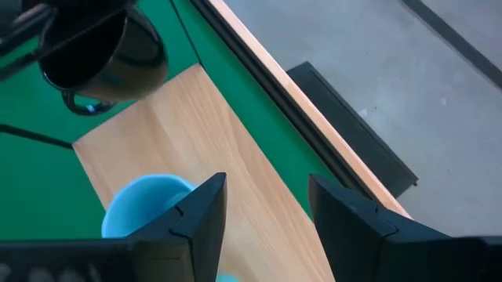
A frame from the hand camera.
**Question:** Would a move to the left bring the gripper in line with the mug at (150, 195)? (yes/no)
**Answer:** yes

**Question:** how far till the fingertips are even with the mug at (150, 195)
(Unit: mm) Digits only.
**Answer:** 121

